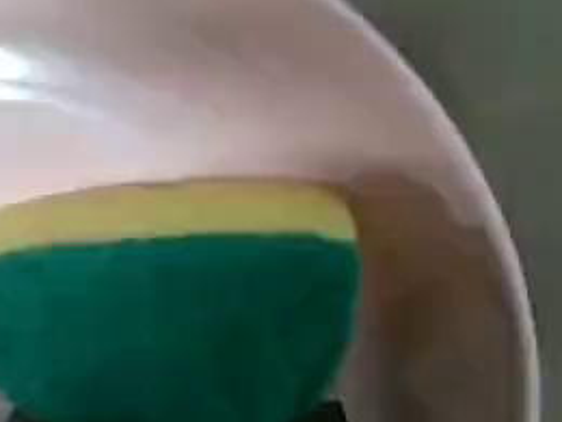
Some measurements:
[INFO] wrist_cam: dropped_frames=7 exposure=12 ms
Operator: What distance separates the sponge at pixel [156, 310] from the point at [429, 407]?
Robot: 6.0 cm.
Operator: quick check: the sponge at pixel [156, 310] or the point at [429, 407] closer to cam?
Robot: The sponge at pixel [156, 310].
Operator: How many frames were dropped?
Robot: 7 frames
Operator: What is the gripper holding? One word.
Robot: Sponge
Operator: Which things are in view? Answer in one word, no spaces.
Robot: Sponge,plate,gripper
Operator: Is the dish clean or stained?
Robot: The dish is stained with a brown smear.
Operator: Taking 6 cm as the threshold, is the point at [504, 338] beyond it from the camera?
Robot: Yes.
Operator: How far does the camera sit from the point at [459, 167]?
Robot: 13.2 cm.
